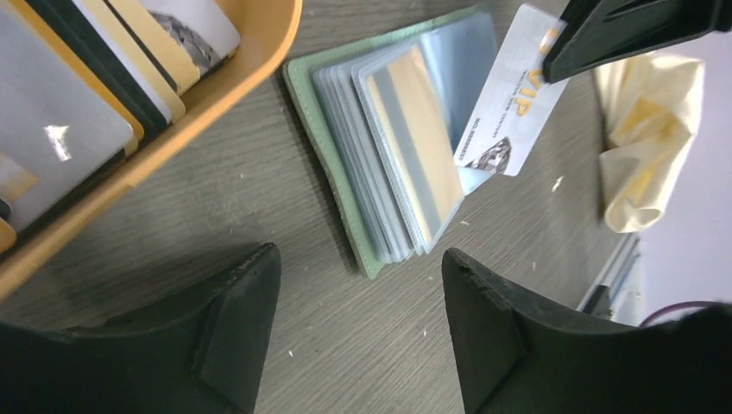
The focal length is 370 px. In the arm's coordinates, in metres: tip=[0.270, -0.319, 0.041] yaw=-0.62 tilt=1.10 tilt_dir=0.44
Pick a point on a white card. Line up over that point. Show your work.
White card: pixel (510, 103)
Where the gripper would land: (319, 249)
Error right in the picture ≈ 0.097 m
Error up in the picture ≈ 0.076 m
Picture right, in the arm's axes = (cos(yaw), sin(yaw)) = (cos(-0.62), sin(-0.62)) = (0.814, -0.581)
Picture up, in the arm's axes = (-sin(yaw), cos(yaw)) = (0.581, 0.814)
Move = error right · picture right + error up · picture up = 0.097 · (0.814, -0.581) + 0.076 · (0.581, 0.814) = (0.123, 0.006) m
Goal = tip + move = (0.270, -0.319) + (0.123, 0.006) = (0.393, -0.313) m
Distance to move = √(0.123² + 0.006²) = 0.123 m
Lined up to begin with (within 0.02 m)? 0.123 ≥ 0.02, so no
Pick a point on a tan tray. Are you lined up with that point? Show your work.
Tan tray: pixel (216, 96)
Where the gripper would land: (319, 249)
Error right in the picture ≈ -0.062 m
Error up in the picture ≈ 0.048 m
Picture right, in the arm's axes = (cos(yaw), sin(yaw)) = (cos(-0.62), sin(-0.62)) = (0.814, -0.581)
Picture up, in the arm's axes = (-sin(yaw), cos(yaw)) = (0.581, 0.814)
Move = error right · picture right + error up · picture up = -0.062 · (0.814, -0.581) + 0.048 · (0.581, 0.814) = (-0.023, 0.075) m
Goal = tip + move = (0.270, -0.319) + (-0.023, 0.075) = (0.247, -0.244) m
Distance to move = √((-0.023)² + 0.075²) = 0.078 m
Lined up (within 0.02 m)? 0.078 ≥ 0.02, so no
